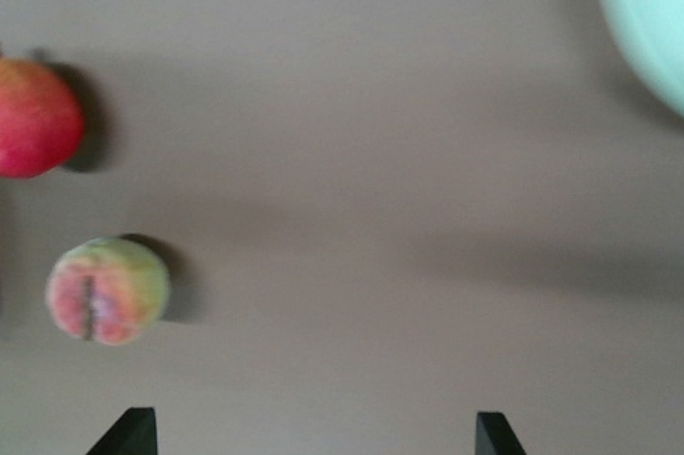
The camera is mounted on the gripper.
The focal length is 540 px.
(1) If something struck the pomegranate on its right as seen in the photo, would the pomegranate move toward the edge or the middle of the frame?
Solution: the edge
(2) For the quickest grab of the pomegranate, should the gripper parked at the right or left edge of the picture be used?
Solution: left
